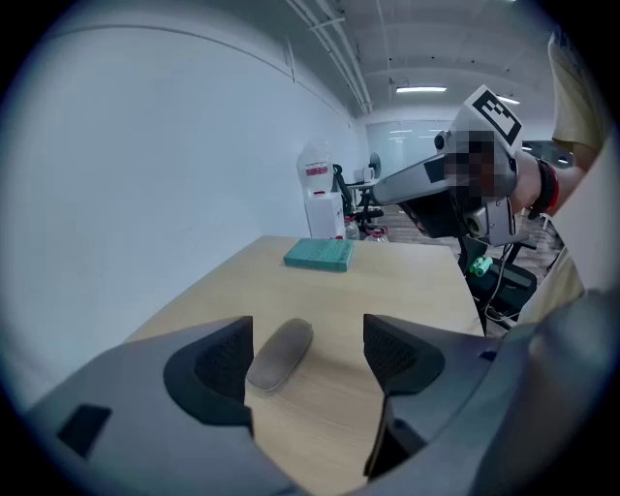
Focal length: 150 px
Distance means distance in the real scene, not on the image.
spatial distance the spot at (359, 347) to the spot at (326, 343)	2.9 inches
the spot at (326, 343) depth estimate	11.8 inches
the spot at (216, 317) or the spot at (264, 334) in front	the spot at (264, 334)
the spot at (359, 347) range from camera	10.8 inches
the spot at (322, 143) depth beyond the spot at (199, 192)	24.8 inches
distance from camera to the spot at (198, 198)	24.2 inches
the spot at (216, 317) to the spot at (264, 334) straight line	8.2 inches
